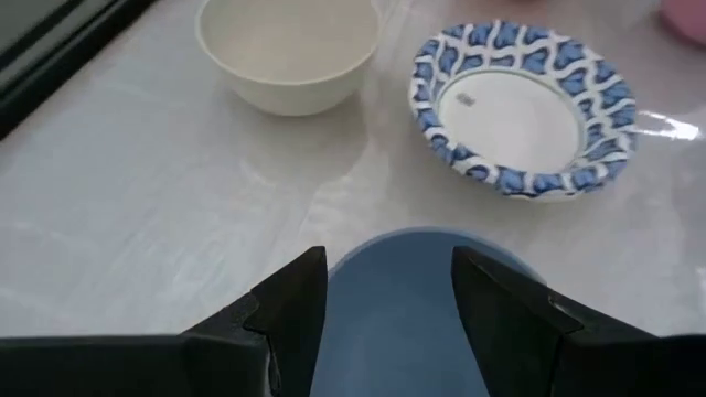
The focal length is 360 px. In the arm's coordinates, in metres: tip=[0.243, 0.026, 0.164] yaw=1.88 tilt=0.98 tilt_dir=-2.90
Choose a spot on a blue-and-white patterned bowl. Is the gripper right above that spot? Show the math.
Blue-and-white patterned bowl: at (501, 45)
Where the gripper would land: (350, 360)
Gap right in the picture ≈ 0.130 m
Gap up in the picture ≈ 0.259 m
Picture right, in the arm's axes = (cos(yaw), sin(yaw)) = (cos(1.88), sin(1.88)) = (-0.304, 0.953)
Picture up, in the arm's axes = (-sin(yaw), cos(yaw)) = (-0.953, -0.304)
Move = gap right · picture right + gap up · picture up = 0.130 · (-0.304, 0.953) + 0.259 · (-0.953, -0.304) = (-0.286, 0.045) m
Target = tip + move = (0.243, 0.026) + (-0.286, 0.045) = (-0.043, 0.071) m
Distance to move = √((-0.286)² + 0.045²) = 0.290 m
Lined up (within 0.02 m)? 0.290 ≥ 0.02, so no
